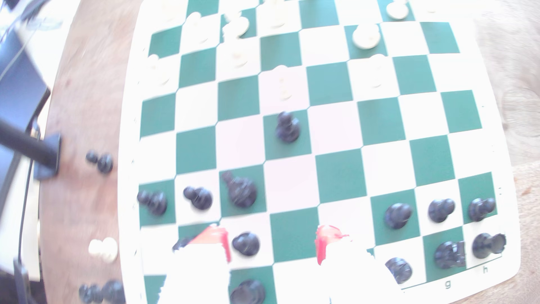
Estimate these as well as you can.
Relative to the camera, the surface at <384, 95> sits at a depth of 10.0 inches.
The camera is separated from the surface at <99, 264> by 9.9 inches.
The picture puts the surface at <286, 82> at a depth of 10.3 inches.
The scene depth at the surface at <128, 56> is 11.2 inches.
